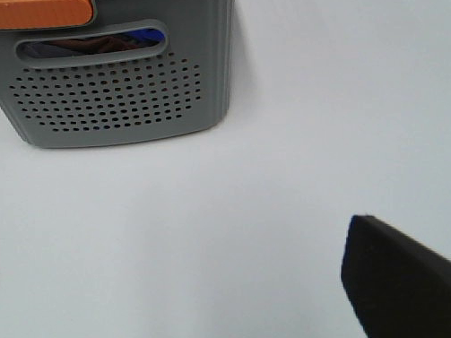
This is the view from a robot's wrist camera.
If I nudge the orange handle horizontally to decrease its separation from the gripper, does it move left or right? Right.
Scanning this image left to right, as in English, would you reach the orange handle after or before the centre? Before.
